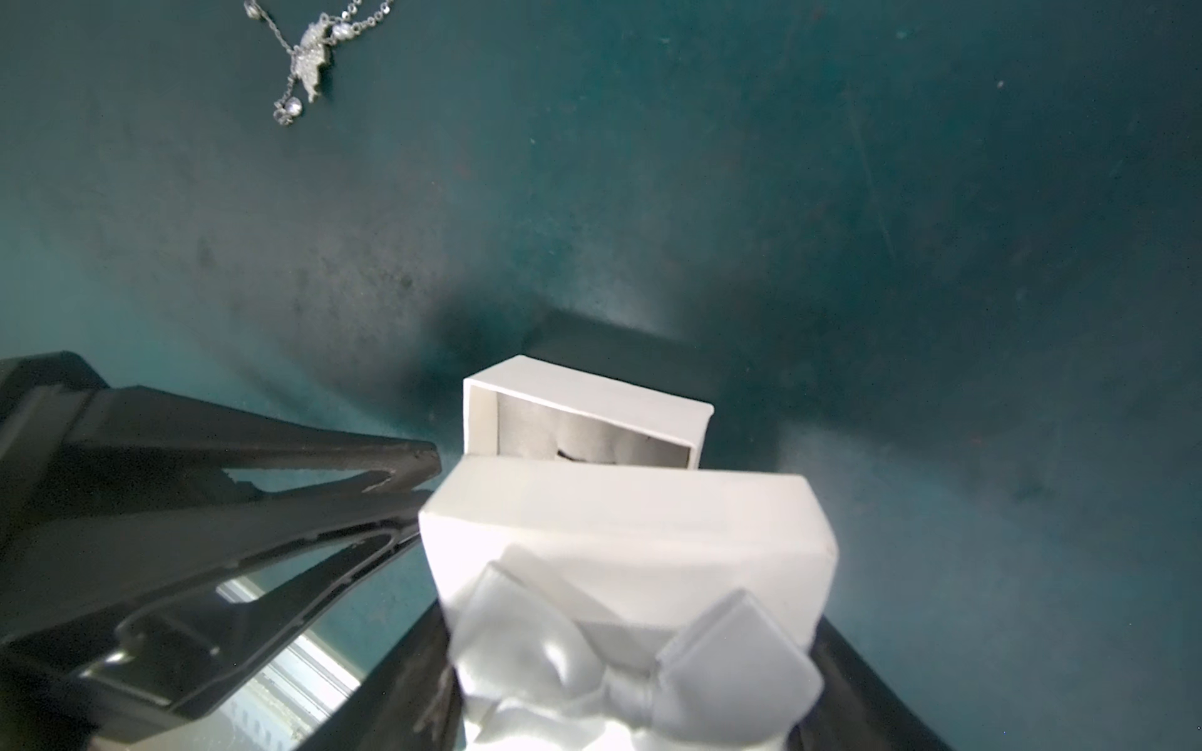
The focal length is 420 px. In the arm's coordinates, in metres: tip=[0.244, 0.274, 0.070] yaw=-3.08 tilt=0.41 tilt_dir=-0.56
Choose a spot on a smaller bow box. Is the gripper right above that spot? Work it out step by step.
Smaller bow box: pixel (631, 587)
Spot straight below the gripper: (614, 607)
Error right in the image ≈ 0.011 m
Error up in the image ≈ 0.024 m
Image right, in the arm's axes = (cos(yaw), sin(yaw)) = (cos(-3.08), sin(-3.08)) = (-0.998, -0.062)
Image up, in the arm's axes = (-sin(yaw), cos(yaw)) = (0.062, -0.998)
Move = error right · image right + error up · image up = 0.011 · (-0.998, -0.062) + 0.024 · (0.062, -0.998) = (-0.009, -0.025) m
Target = tip + move = (0.244, 0.274) + (-0.009, -0.025) = (0.235, 0.249) m
Length of the move = √((-0.009)² + (-0.025)²) = 0.027 m
Lined up (within 0.02 m)? 0.027 ≥ 0.02, so no
